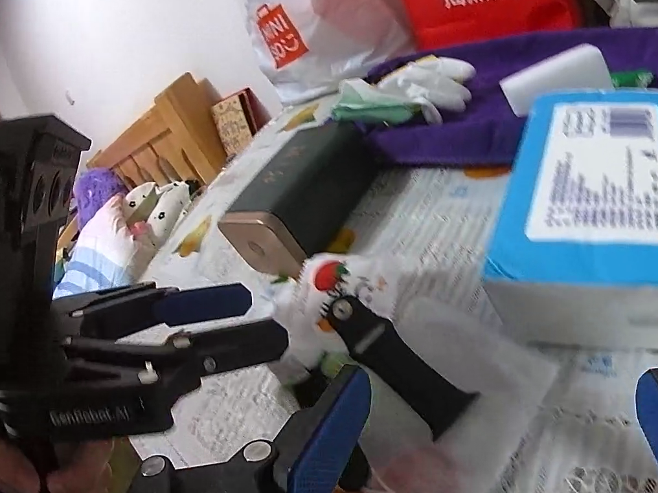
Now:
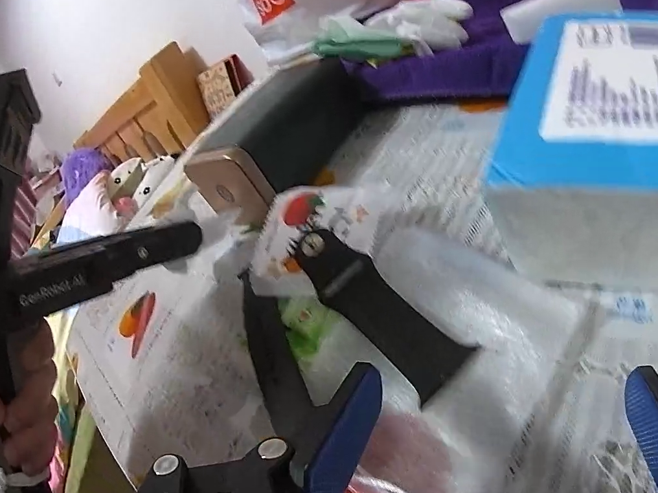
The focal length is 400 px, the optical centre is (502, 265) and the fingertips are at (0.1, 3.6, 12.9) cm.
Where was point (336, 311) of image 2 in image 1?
[365, 366]
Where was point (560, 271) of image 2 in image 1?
[545, 335]
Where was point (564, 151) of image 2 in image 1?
[544, 250]
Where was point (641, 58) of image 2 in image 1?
[616, 149]
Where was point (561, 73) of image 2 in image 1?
[547, 168]
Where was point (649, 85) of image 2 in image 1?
[619, 182]
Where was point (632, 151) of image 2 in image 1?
[597, 249]
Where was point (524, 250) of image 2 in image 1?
[515, 319]
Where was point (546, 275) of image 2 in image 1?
[534, 337]
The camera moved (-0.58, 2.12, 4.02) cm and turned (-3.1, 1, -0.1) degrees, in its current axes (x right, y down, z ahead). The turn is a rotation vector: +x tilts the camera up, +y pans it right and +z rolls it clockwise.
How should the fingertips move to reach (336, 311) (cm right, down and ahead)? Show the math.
Match in image 1: (365, 366)
Lens distortion: too large to triangulate
Depth by eye ≈ 14.9 cm
Right of the camera ≈ -6.6 cm
Down from the camera ≈ 1.8 cm
From the fingertips = (right, down, depth) − fingertips = (-6.6, 1.8, 14.9) − (0.1, 3.6, 12.9) = (-6.7, -1.8, 2.0) cm
Would closing now pinch that exact spot? no
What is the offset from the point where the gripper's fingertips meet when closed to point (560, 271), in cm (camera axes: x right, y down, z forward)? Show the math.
Match in image 1: (545, 335)
Lens distortion: small
With the camera's turn undone = (545, 335) rotated by (3.1, -1, 0.1) degrees = (538, 313)
Shift in y = 313 − 271 = 42 px
Pixels from centre = 313 − 265 = 48 px
Depth = (focal length × move down − pixels from centre × move ahead) ÷ shift = (400 × 2.12 − 48 × 4.02) ÷ 42 = (848 − 192.96) ÷ 42 = 655.04 ÷ 42 = 15.6 cm
Right of the camera = (x − centre x) × depth ÷ focal length = (560 − 502) × 15.6 ÷ 400 = 2.3 cm
Down from the camera = (y − centre y) × depth ÷ focal length = (271 − 265) × 15.6 ÷ 400 = 0.2 cm
From the fingertips = (right, down, depth) − fingertips = (2.3, 0.2, 15.6) − (0.1, 3.6, 12.9) = (2.2, -3.4, 2.7) cm
Would closing now pinch that exact spot? no
